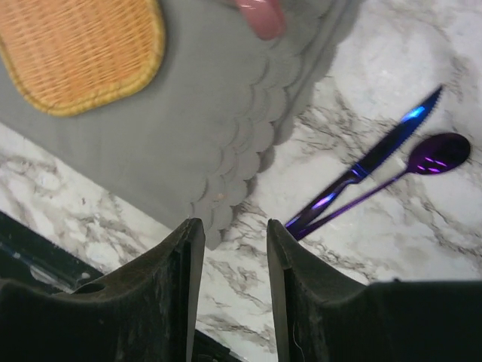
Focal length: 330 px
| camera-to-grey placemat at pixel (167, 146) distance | 36.9 centimeters |
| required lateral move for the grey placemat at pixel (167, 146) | left |
